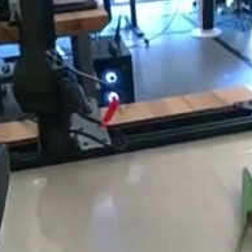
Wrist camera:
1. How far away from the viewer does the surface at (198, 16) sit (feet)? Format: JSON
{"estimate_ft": 15.1}
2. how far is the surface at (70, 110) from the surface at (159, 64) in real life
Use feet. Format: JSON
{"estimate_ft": 10.0}
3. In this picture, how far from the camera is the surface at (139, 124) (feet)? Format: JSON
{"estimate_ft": 2.5}
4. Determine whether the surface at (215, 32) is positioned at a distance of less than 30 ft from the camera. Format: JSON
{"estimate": true}
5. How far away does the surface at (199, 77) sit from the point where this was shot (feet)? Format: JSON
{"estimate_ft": 10.7}
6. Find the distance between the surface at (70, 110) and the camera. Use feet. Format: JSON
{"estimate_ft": 2.1}
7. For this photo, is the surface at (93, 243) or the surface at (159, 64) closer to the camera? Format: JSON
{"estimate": "surface at (93, 243)"}
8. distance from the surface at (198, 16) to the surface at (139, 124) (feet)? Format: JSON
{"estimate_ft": 13.5}
